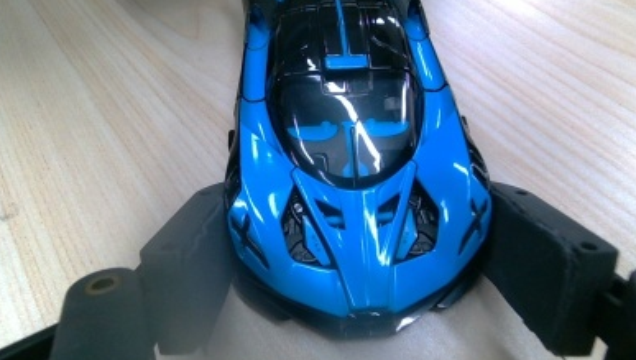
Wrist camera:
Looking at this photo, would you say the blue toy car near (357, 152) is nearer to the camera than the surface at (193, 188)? Yes.
